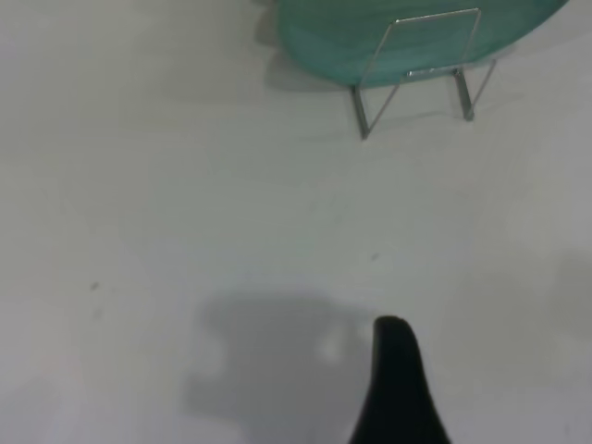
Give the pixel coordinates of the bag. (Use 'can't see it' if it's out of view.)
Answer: can't see it
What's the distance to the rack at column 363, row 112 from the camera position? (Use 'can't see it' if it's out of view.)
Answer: 462 millimetres
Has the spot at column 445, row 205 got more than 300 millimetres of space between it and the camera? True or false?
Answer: true
